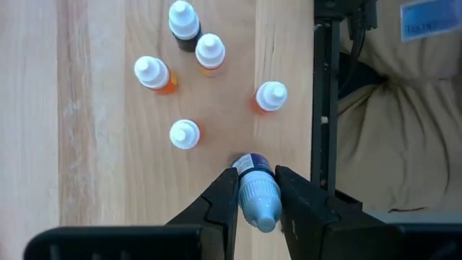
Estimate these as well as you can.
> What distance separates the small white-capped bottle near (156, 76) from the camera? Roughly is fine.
About 5 in
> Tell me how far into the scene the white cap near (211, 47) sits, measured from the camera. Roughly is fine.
About 5 in
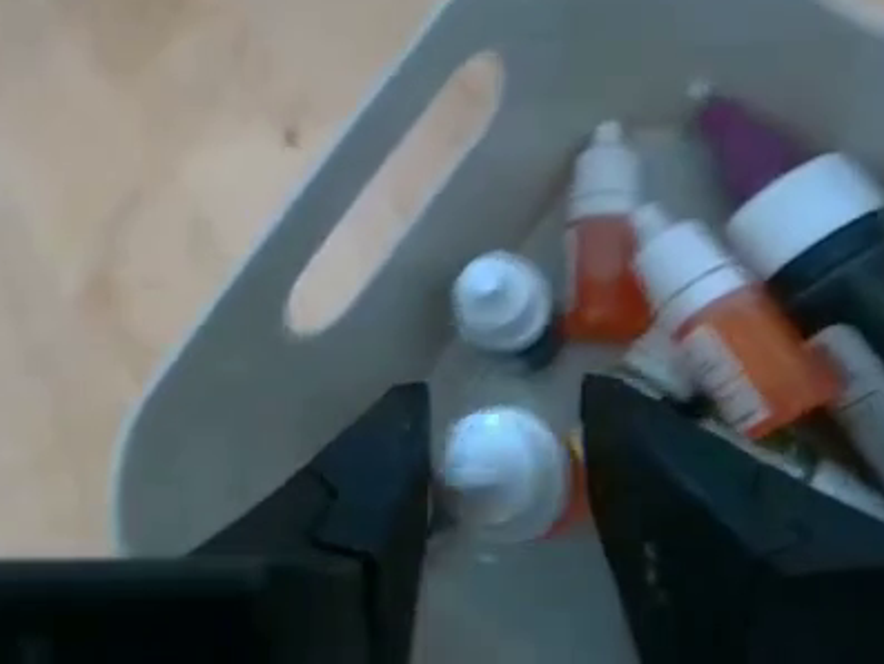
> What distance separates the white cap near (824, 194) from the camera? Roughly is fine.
About 5 in
